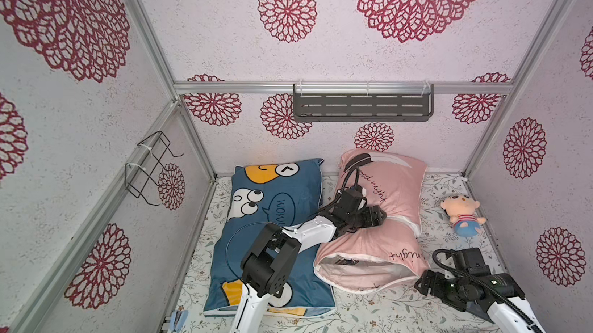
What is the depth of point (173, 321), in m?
0.811
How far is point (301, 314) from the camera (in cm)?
84.7
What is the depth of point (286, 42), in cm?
85.0
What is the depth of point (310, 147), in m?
1.173
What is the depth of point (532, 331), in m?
0.474
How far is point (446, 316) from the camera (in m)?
0.844
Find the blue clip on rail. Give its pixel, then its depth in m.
(178, 318), 0.821 m
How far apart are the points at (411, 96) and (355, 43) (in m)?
0.280
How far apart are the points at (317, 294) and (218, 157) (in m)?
0.758
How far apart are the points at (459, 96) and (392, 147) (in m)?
0.321
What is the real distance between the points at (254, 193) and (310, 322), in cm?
52.3
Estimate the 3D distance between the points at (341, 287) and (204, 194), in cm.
76.8
